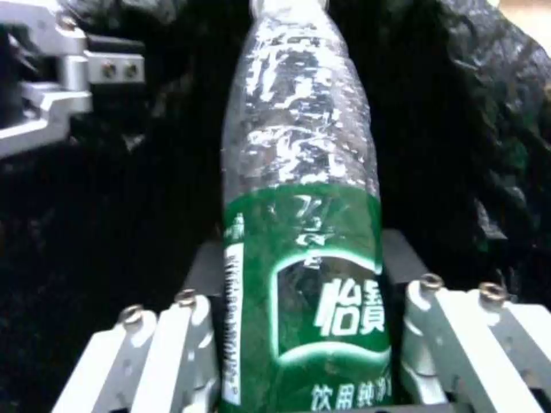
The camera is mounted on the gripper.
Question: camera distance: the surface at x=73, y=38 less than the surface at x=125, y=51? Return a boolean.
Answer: True

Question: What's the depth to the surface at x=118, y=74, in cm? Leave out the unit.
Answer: 15.3

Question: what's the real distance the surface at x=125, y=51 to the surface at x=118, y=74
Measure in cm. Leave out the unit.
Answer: 1.1

